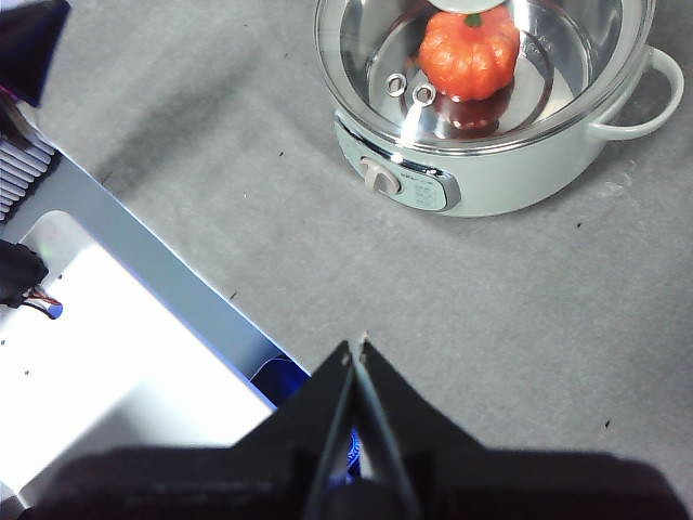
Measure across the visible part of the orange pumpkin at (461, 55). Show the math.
Real span ≈ 8.2 cm
Endpoints: (417, 61), (519, 49)
Span in pixels = √((519 − 417)² + (61 − 49)²) = 103 px
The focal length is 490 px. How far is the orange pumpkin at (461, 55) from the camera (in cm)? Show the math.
Depth = focal length × real span / span in pixels = 490 × 8.2 / 103 = 39.0 cm
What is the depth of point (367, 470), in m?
0.10
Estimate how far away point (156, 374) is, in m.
0.47
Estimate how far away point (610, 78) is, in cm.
32.8
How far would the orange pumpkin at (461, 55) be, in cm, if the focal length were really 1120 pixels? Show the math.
Depth = focal length × real span / span in pixels = 1120 × 8.2 / 103 = 89.2 cm
